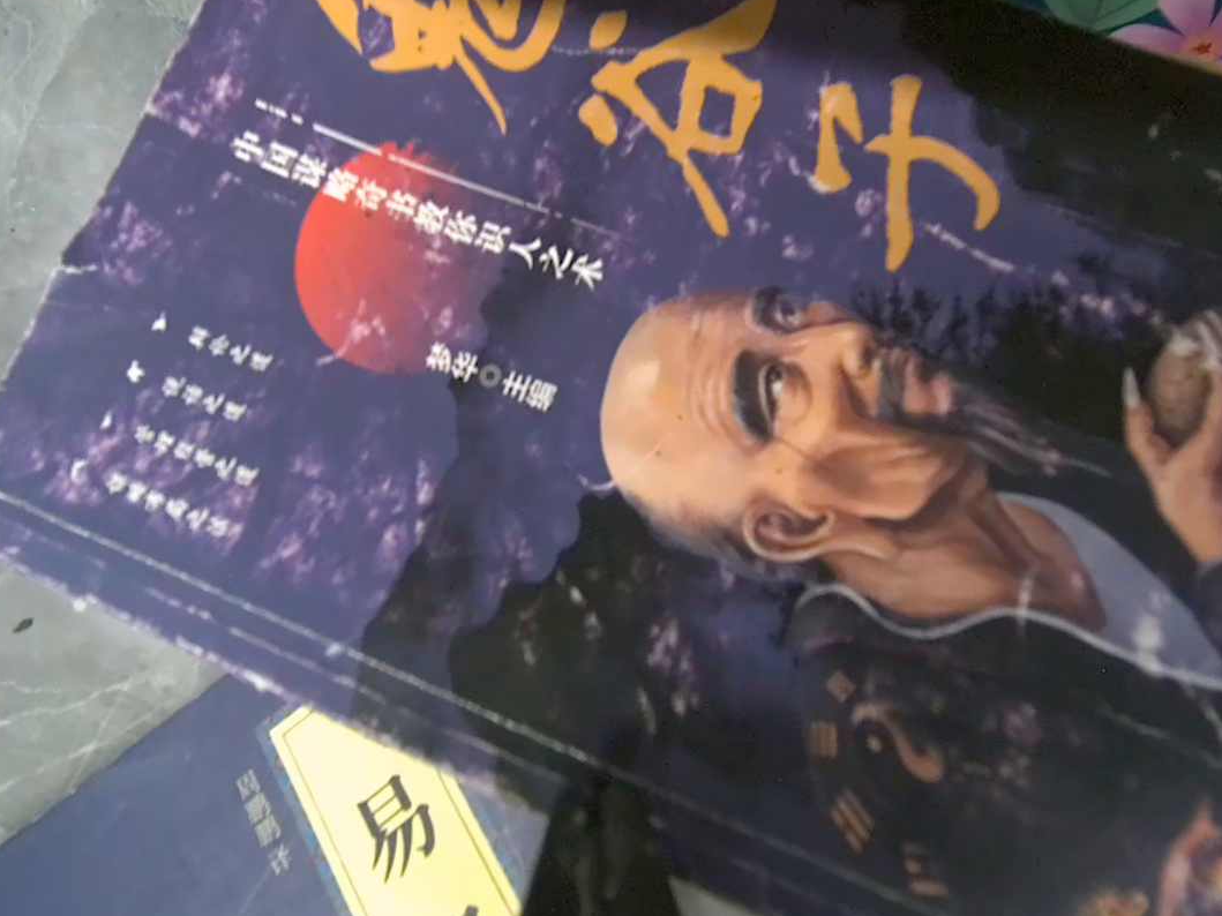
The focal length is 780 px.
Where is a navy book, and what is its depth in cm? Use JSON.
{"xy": [739, 373], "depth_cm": 12.0}
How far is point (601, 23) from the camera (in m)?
0.14
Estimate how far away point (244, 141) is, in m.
0.14
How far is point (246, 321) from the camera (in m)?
0.13
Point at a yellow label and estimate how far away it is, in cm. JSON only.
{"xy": [430, 898], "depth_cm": 16.1}
